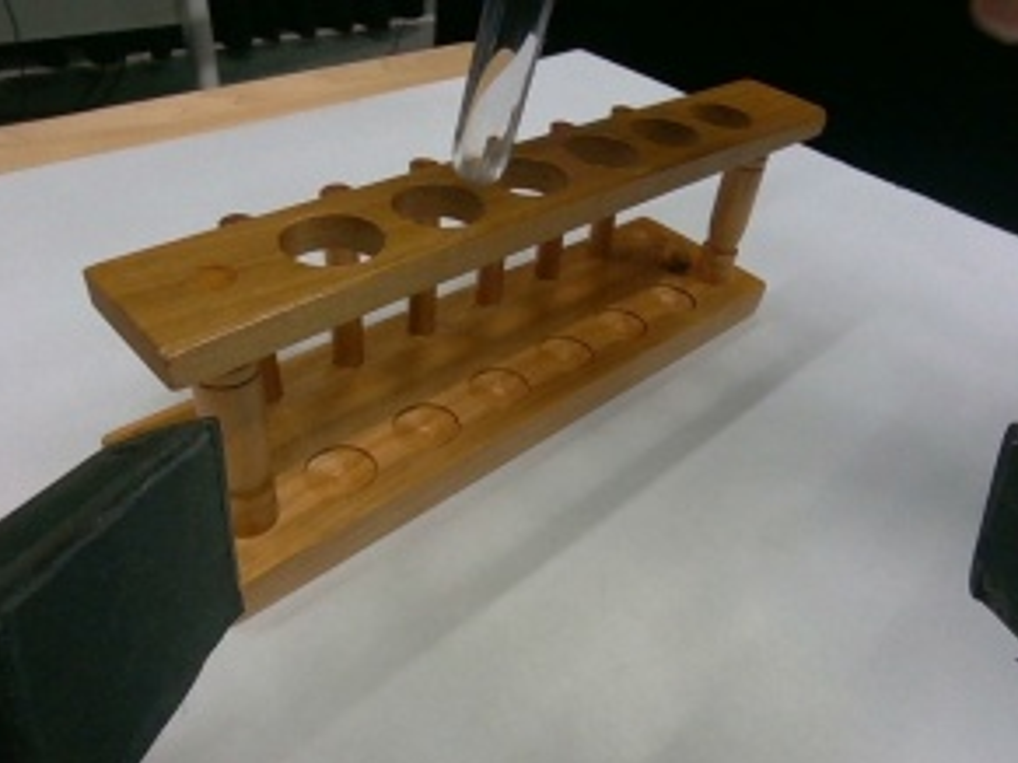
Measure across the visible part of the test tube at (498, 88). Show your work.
Real size: about 1.3 cm
Edge pixels: (466, 81), (524, 94)
Size in the image = sqrt((524 - 466)^2 + (94 - 81)^2) = 59 px
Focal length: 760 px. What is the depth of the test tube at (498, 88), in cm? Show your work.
Depth = focal length * real size / size in the image = 760 * 1.3 / 59 = 16.7 cm
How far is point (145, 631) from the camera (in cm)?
7.1
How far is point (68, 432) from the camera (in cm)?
22.7
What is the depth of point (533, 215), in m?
0.184
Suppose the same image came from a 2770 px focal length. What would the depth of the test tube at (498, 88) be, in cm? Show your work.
Depth = focal length * real size / size in the image = 2770 * 1.3 / 59 = 61.0 cm
